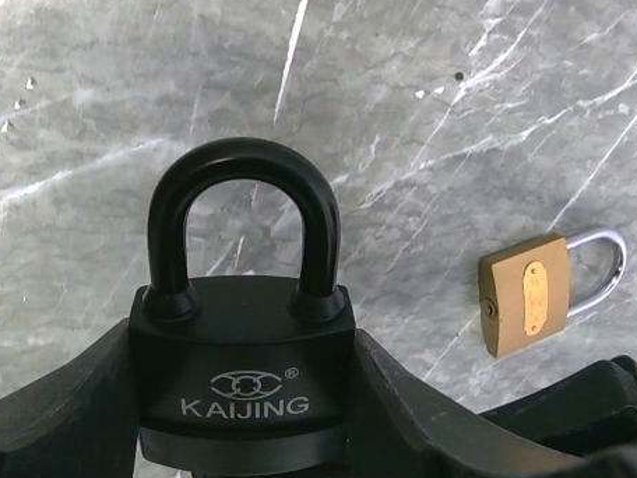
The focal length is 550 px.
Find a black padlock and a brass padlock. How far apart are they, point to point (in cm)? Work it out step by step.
Black padlock: at (242, 357), depth ≈ 12.2 cm
Brass padlock: at (524, 277), depth ≈ 31.1 cm
Offset across the image ≈ 15.1 cm
Depth offset = 31.1 − 12.2 = 18.9 cm
Distance = √(offset across the image² + depth offset²) = √(15.1² + 18.9²) = 24.2 cm
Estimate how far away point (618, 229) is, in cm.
33.8
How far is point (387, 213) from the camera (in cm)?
28.5
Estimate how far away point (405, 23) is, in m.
0.249
